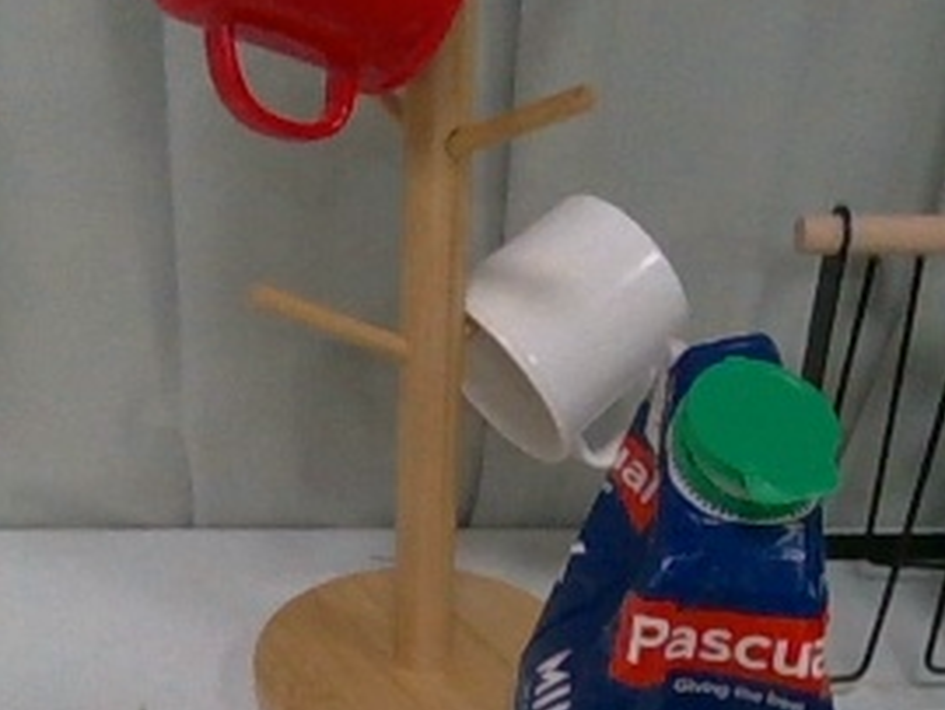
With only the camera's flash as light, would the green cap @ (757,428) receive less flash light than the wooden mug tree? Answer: no
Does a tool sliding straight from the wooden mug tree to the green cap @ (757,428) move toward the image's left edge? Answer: no
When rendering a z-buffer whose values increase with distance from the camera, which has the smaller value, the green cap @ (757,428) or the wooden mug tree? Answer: the green cap
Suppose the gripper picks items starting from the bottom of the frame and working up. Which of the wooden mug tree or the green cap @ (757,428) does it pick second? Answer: the green cap
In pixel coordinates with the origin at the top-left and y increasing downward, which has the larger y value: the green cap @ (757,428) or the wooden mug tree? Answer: the wooden mug tree
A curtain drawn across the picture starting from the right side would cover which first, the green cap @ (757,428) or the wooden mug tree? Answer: the green cap
